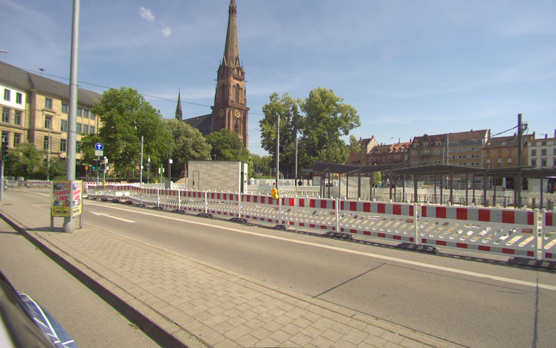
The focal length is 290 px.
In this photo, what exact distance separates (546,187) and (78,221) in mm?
28904

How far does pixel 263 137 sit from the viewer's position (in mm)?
62734

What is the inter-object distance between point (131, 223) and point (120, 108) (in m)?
58.0

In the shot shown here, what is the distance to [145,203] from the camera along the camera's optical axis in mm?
16491

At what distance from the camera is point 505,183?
117 ft

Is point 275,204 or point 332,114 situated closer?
point 275,204

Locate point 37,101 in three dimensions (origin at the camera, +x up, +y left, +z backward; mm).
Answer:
(14767, 49909, -61116)

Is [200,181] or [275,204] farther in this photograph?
[200,181]

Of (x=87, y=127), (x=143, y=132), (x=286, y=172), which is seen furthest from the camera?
(x=87, y=127)

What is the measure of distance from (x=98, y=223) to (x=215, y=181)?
10734mm

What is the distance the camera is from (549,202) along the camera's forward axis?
65.7 feet

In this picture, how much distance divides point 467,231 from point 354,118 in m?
49.7

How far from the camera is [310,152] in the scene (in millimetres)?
58323

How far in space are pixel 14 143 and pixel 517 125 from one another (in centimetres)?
7978

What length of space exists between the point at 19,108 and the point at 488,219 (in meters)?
78.9

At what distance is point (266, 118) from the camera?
215ft

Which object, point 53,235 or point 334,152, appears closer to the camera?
point 53,235

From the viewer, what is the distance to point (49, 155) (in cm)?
5279

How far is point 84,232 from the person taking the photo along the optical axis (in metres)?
7.06

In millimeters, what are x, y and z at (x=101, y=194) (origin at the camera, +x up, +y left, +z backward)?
(-1581, 13041, -21839)

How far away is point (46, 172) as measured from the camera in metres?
52.0

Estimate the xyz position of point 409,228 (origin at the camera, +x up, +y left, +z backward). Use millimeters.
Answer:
(-1833, -4633, -9846)

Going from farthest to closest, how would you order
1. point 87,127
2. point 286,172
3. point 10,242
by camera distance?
1. point 87,127
2. point 286,172
3. point 10,242
